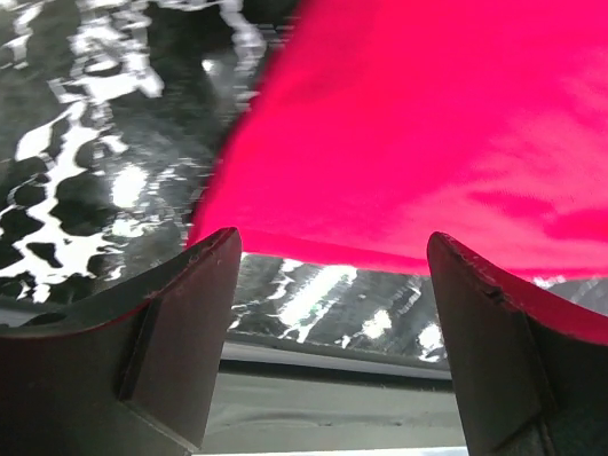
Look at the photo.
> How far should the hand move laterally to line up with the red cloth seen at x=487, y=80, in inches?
right 2.2
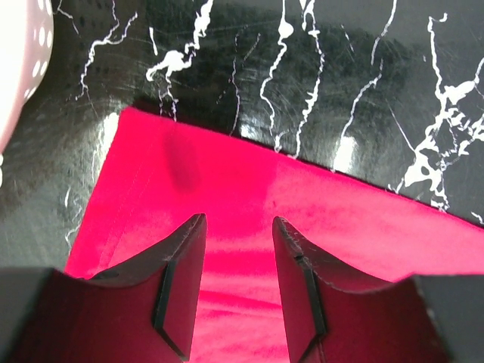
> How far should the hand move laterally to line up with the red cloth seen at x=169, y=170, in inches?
left 1.5
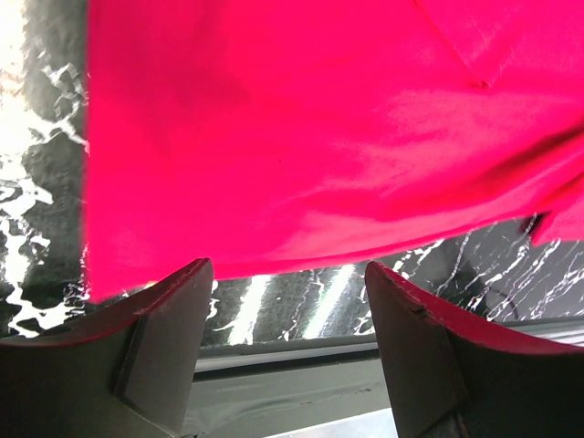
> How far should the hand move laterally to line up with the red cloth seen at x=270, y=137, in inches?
left 0.4
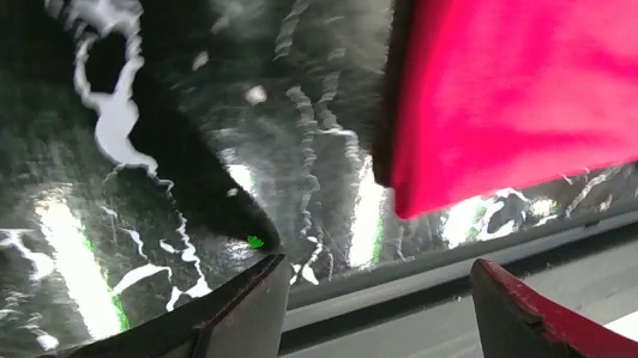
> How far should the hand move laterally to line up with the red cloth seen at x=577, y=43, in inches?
right 2.2
